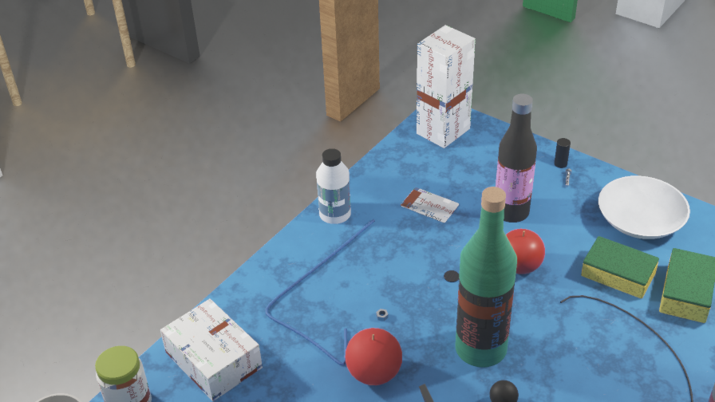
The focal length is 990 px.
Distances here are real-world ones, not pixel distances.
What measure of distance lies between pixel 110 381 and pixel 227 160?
1.600 m

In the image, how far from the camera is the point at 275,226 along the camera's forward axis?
2671mm

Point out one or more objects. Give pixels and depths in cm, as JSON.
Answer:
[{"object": "box", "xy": [444, 85], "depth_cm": 170.6}, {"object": "bottle", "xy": [486, 287], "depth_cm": 131.7}, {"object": "sponge", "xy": [689, 285], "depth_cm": 148.0}, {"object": "cylinder", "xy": [562, 152], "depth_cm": 172.3}]

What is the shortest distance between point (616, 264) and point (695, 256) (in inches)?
4.79

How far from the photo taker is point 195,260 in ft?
8.482

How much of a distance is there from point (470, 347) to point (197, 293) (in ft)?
4.027

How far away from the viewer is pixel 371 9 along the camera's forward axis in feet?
9.467

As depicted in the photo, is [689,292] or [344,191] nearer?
[689,292]

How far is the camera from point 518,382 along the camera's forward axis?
1409 mm

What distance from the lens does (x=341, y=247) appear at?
5.291ft

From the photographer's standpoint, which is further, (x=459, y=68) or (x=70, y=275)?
(x=70, y=275)

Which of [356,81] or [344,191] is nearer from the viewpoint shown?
[344,191]

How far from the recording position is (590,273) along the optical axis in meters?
1.541

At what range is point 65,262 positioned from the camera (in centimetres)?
259.6

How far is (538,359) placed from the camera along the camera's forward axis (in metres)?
1.439

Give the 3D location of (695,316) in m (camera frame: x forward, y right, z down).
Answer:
(1.474, 0.501, 0.171)

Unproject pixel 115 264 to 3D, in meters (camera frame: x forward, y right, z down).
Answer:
(2.584, -0.629, 0.165)

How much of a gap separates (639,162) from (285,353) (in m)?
1.667
